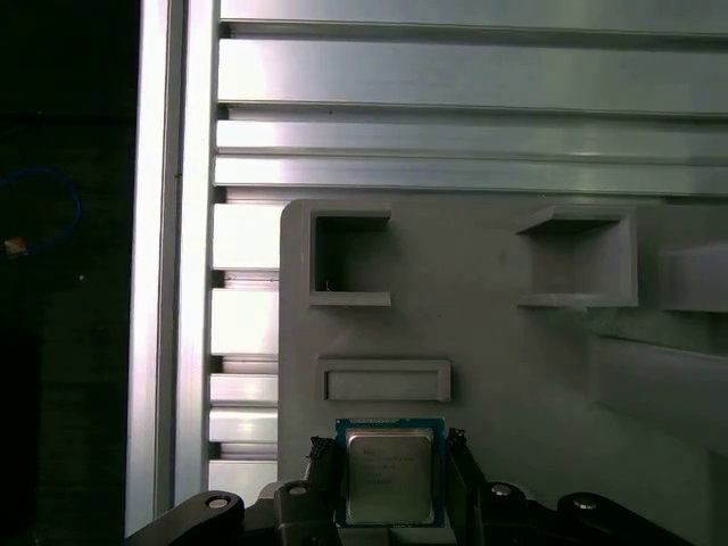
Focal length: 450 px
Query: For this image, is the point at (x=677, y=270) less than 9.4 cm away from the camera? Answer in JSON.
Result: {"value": false}
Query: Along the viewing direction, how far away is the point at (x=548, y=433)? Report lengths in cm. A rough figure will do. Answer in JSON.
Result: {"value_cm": 20}
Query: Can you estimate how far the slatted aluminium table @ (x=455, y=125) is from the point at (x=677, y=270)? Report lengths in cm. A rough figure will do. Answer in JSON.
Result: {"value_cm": 12}
